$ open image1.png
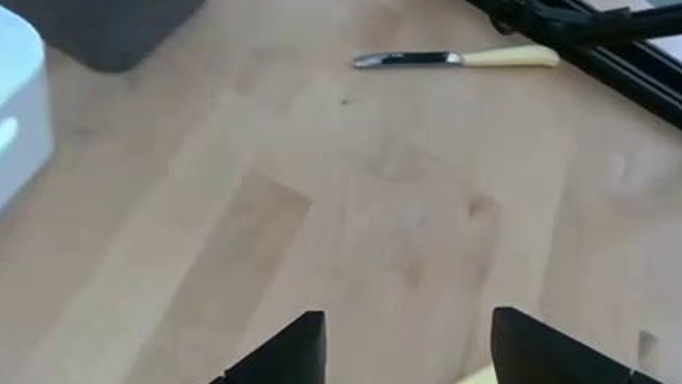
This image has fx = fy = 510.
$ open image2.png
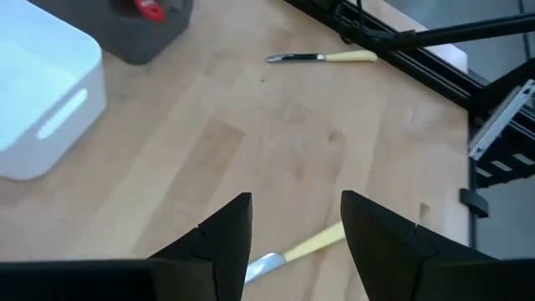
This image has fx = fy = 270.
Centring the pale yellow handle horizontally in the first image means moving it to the left.
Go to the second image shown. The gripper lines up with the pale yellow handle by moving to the right.
